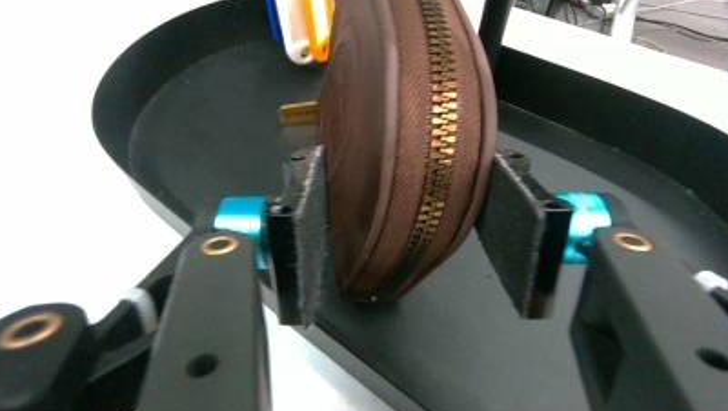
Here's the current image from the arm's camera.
Q1. What's the range from the camera to the spot at (481, 197), in cm? No need to be exact. Answer in a sentence.
A1. The spot at (481, 197) sits 9 cm from the camera.

Q2. Along the viewing direction, how far away is the brown zip pouch at pixel (404, 137), in cm? No need to be exact. Answer in a sentence.
A2. The brown zip pouch at pixel (404, 137) has a depth from the camera of 9 cm.

Q3. the spot at (692, 144) further than 7 cm from cam
True or false?
A3. true

Q4. Next: the spot at (401, 8) or the black oval tray at pixel (212, 119), which is closer to the camera? Answer in a sentence.
A4. In the depth comparison of the spot at (401, 8) and the black oval tray at pixel (212, 119), the closer one is the spot at (401, 8).

Q5. Now find how far the brown zip pouch at pixel (404, 137) is from the spot at (401, 8). Answer in cm. No need to be exact. Answer in a sentence.
A5. As the crow flies, the spot at (401, 8) to the brown zip pouch at pixel (404, 137) is 3 cm.

Q6. So how far away from us is the spot at (290, 80) in this picture, in cm? No need to be exact. Answer in a sentence.
A6. Relative to the camera, the spot at (290, 80) sits at a depth of 22 cm.

